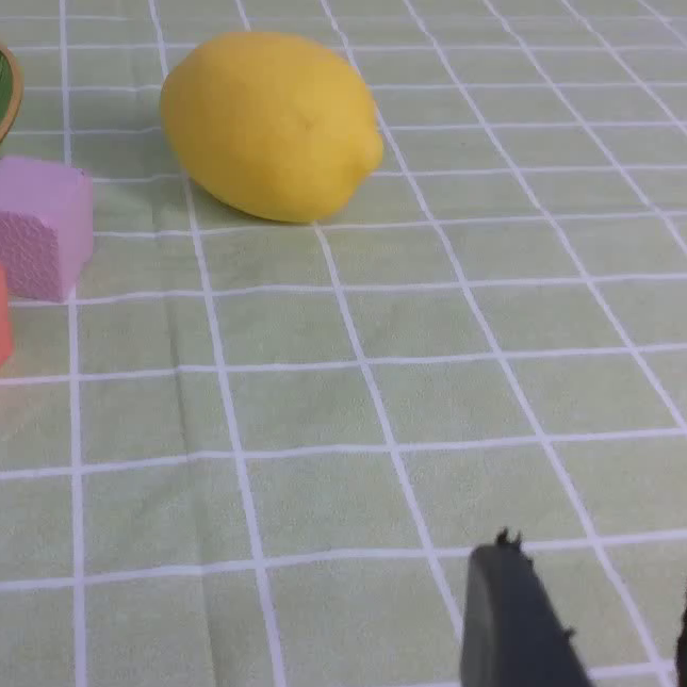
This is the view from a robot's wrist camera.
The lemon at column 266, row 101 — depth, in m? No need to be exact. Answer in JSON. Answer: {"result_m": 0.35}
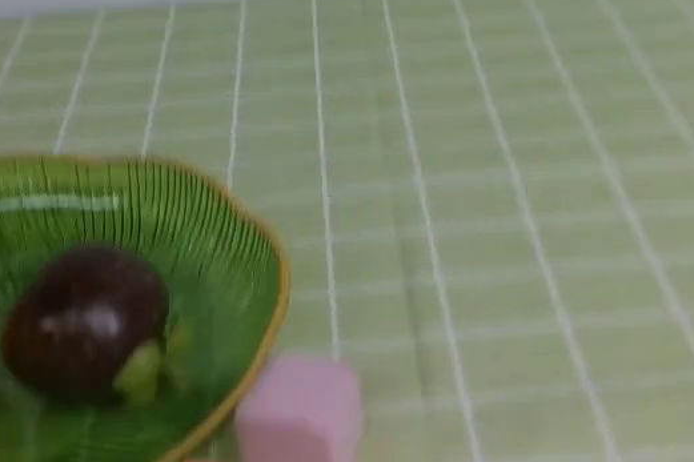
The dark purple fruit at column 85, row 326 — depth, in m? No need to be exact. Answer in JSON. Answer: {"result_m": 0.45}
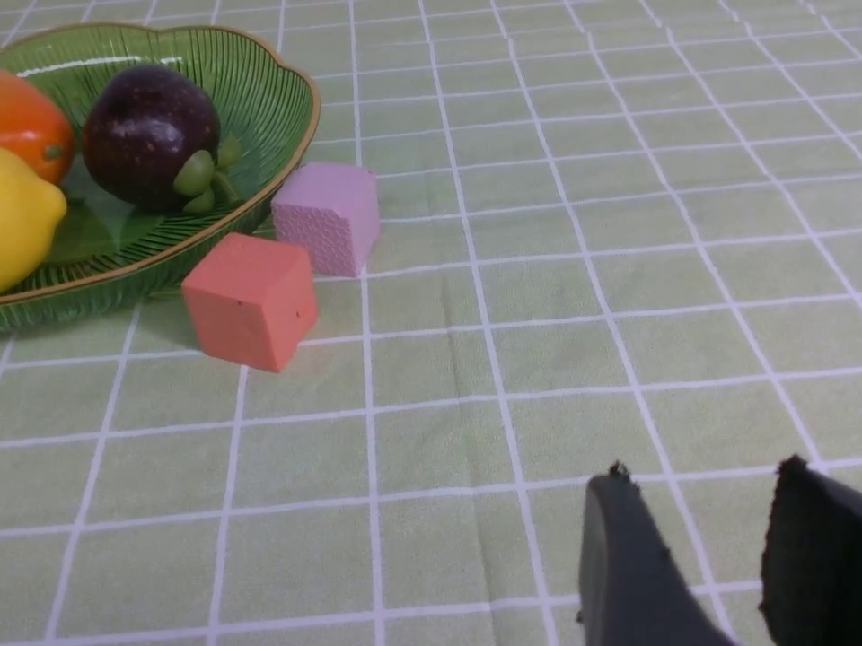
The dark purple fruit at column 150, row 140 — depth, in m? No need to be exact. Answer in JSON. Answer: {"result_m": 0.35}
